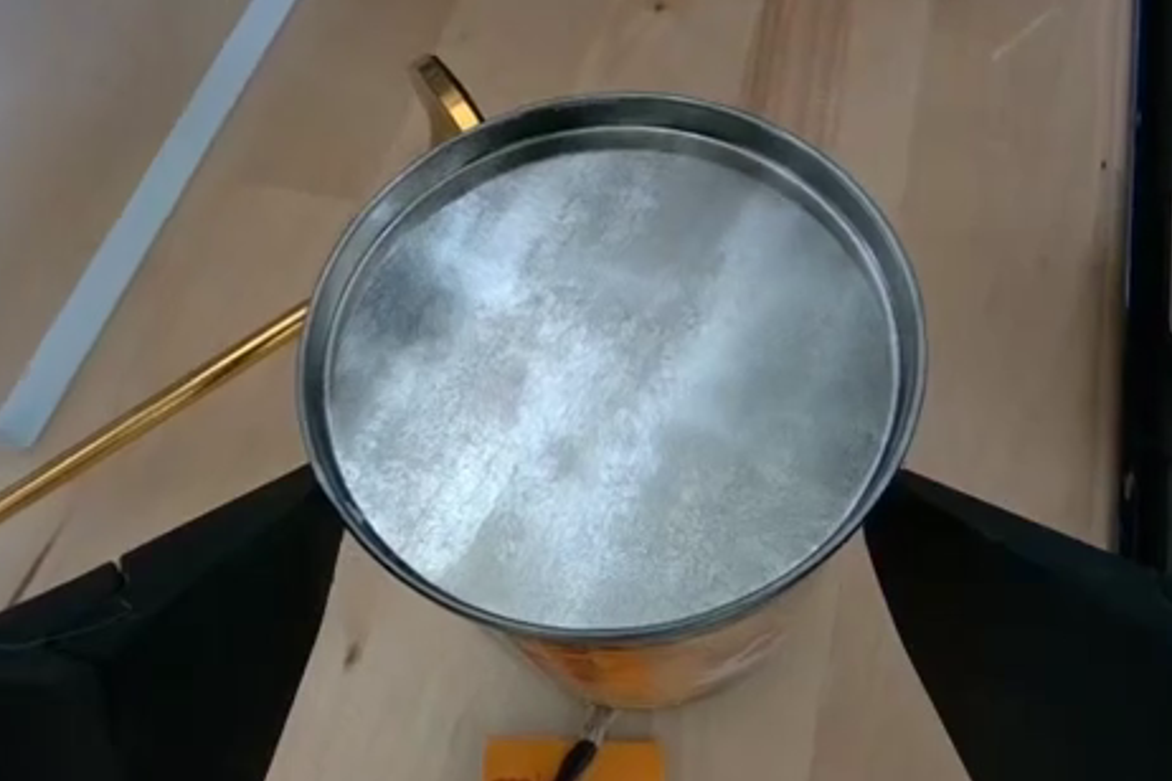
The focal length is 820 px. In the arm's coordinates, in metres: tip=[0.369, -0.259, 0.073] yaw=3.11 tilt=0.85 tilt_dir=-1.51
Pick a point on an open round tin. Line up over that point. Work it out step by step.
Open round tin: pixel (612, 376)
Where the gripper would land: (601, 500)
Error right in the image ~ 0.003 m
Error up in the image ~ 0.009 m
Image right, in the arm's axes = (cos(yaw), sin(yaw)) = (cos(3.11), sin(3.11)) = (-1.000, 0.032)
Image up, in the arm's axes = (-sin(yaw), cos(yaw)) = (-0.032, -1.000)
Move = error right * image right + error up * image up = 0.003 * (-1.000, 0.032) + 0.009 * (-0.032, -1.000) = (-0.003, -0.009) m
New position = tip + move = (0.369, -0.259) + (-0.003, -0.009) = (0.366, -0.268) m
Distance to move = sqrt((-0.003)**2 + (-0.009)**2) = 0.009 m
Lined up to begin with (within 0.02 m)? 0.009 < 0.02, so yes
